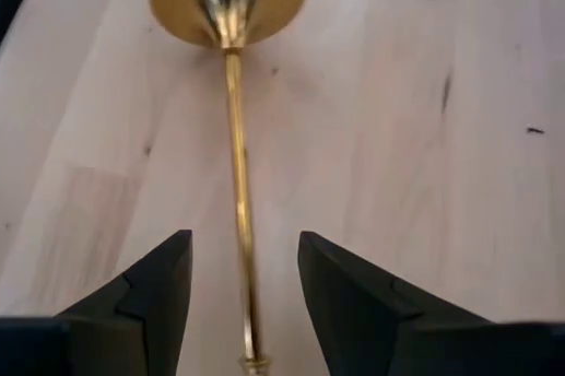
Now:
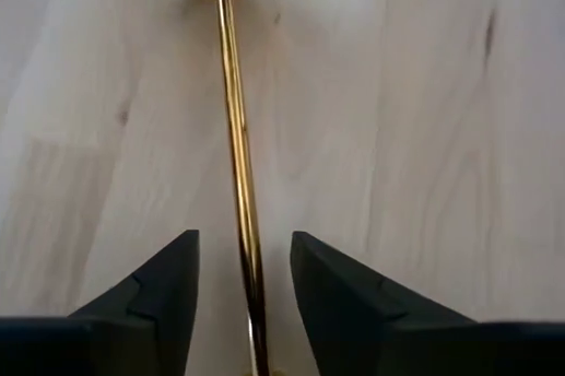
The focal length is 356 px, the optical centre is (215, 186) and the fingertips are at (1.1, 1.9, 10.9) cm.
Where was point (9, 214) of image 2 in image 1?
[52, 226]
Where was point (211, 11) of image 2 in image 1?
[218, 63]
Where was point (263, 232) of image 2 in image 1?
[259, 245]
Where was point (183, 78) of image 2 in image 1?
[195, 118]
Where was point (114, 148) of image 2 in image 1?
[139, 174]
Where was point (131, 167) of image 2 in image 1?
[153, 190]
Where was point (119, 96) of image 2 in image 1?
[144, 133]
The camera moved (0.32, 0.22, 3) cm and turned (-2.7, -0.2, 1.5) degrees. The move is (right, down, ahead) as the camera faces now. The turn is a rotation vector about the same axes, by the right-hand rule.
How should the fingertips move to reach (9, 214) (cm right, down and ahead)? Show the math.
Same point in image 1: (52, 226)
Lens distortion: small
Corrected for the turn = (52, 226) rotated by (2.7, 0.2, -1.5) degrees = (55, 213)
Shift in x = 55 - 9 = 46 px
Pixels from centre = 55 - 215 = -160 px
Depth = (focal length * move right - pixels from centre * move ahead) / shift = (356 * 0.32 - (-160) * 3) / 46 = (113.92 - (-480)) / 46 = 593.92 / 46 = 12.9 cm
Right of the camera = (x - centre x) * depth / focal length = (9 - 215) * 12.9 / 356 = -7.5 cm
Down from the camera = (y - centre y) * depth / focal length = (214 - 186) * 12.9 / 356 = 1.0 cm
From the fingertips = (right, down, depth) - fingertips = (-7.5, 1.0, 12.9) - (1.1, 1.9, 10.9) = (-8.6, -0.9, 2.0) cm
Is that point where the fingertips would close? no
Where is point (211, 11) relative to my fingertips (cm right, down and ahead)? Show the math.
Same point in image 1: (218, 63)
Lens distortion: small
Corrected for the turn = (218, 63) rotated by (2.7, 0.2, -1.5) degrees = (216, 44)
Shift in y = 44 - 11 = 33 px
Pixels from centre = 44 - 186 = -142 px
Depth = (focal length * move down - pixels from centre * move ahead) / shift = (356 * 0.22 - (-142) * 3) / 33 = (78.32 - (-426)) / 33 = 504.32 / 33 = 15.3 cm
Right of the camera = (x - centre x) * depth / focal length = (211 - 215) * 15.3 / 356 = -0.2 cm
Down from the camera = (y - centre y) * depth / focal length = (11 - 186) * 15.3 / 356 = -7.5 cm
From the fingertips = (right, down, depth) - fingertips = (-0.2, -7.5, 15.3) - (1.1, 1.9, 10.9) = (-1.3, -9.4, 4.4) cm
Is that point where the fingertips would close? no
